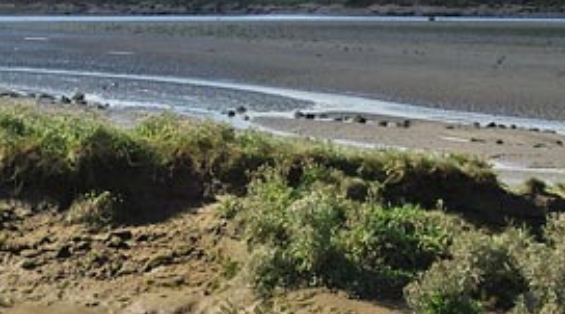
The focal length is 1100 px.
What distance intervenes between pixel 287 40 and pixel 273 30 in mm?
9898

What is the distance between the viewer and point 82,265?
40.0ft

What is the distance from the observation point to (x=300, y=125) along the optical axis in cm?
2603

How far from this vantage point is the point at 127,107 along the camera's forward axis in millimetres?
29377

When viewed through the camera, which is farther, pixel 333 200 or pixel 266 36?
pixel 266 36

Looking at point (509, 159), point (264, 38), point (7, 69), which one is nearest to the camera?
point (509, 159)

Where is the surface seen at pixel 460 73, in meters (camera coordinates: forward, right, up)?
(39.38, 6.17, 2.90)

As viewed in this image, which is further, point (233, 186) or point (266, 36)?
point (266, 36)

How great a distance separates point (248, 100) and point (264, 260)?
66.7ft

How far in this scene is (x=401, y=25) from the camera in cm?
7282

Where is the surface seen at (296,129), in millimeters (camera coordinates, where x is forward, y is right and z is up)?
(25335, 298, 618)

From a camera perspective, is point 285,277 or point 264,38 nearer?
point 285,277

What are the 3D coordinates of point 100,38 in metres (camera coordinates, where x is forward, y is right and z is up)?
(60.68, -10.14, 6.63)

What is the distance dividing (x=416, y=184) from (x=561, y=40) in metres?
45.4

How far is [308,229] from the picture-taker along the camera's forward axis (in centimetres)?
1146

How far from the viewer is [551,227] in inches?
496

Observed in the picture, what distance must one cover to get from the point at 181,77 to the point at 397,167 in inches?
990

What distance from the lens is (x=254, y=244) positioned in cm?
1195

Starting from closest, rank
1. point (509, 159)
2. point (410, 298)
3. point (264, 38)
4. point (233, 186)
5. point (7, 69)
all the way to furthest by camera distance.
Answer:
point (410, 298)
point (233, 186)
point (509, 159)
point (7, 69)
point (264, 38)

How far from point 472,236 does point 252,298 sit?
2364 millimetres

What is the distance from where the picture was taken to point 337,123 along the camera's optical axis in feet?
87.0

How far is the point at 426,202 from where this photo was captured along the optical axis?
1365 centimetres

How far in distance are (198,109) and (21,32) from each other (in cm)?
4240
